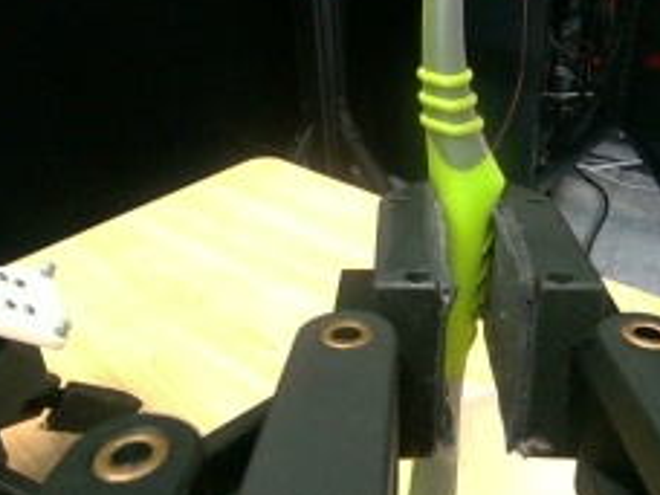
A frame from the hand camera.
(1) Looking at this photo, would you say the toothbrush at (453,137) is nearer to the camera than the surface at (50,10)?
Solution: yep
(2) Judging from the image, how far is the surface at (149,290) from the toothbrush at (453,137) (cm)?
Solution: The distance is about 41 cm.
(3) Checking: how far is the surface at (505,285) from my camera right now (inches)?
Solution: Roughly 3 in from the viewpoint.
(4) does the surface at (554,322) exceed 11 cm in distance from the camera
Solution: nope
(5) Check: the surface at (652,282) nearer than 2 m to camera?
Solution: yep
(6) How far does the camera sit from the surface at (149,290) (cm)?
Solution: 47 cm.
